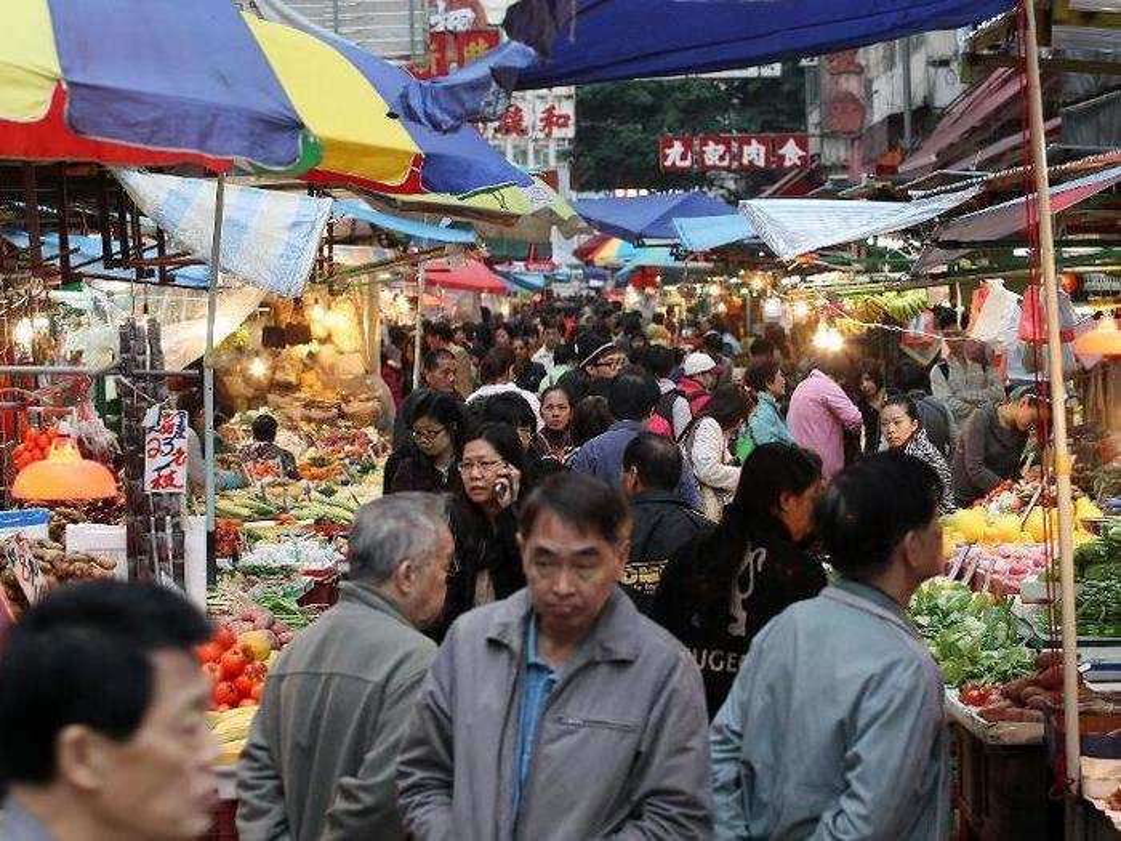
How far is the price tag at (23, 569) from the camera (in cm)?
666.0
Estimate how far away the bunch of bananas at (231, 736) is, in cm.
594.3
